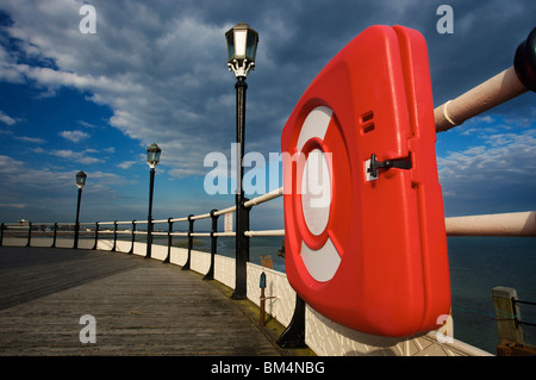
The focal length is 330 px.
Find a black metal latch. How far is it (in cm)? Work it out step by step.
Location: (386, 164)
Edges: (367, 168), (410, 161)
Size in the image = √((410 − 367)² + (168 − 161)²) = 44 px
Real size ≈ 10.9 cm
Distance = focal length × real size ÷ size in the image = 330 × 10.9 ÷ 44 = 81.8 cm
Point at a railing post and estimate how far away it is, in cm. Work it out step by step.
Location: (242, 251)
Edges: (240, 298), (244, 198)
Size in the image = √((244 − 240)² + (298 − 198)²) = 100 px
Real size ≈ 103.5 cm
Distance = focal length × real size ÷ size in the image = 330 × 103.5 ÷ 100 = 341.6 cm
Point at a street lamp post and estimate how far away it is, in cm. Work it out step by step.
Location: (242, 68)
Edges: (240, 297), (242, 23)
Size in the image = √((242 − 240)² + (297 − 23)²) = 274 px
Real size ≈ 313.9 cm
Distance = focal length × real size ÷ size in the image = 330 × 313.9 ÷ 274 = 378.1 cm
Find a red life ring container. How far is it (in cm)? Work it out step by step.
Location: (367, 190)
Edges: (365, 30), (369, 332)
Size in the image = √((369 − 365)² + (332 − 30)²) = 302 px
Real size ≈ 81.3 cm
Distance = focal length × real size ÷ size in the image = 330 × 81.3 ÷ 302 = 88.8 cm
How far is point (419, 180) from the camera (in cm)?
82.6
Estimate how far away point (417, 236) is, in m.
0.818
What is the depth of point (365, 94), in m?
0.904
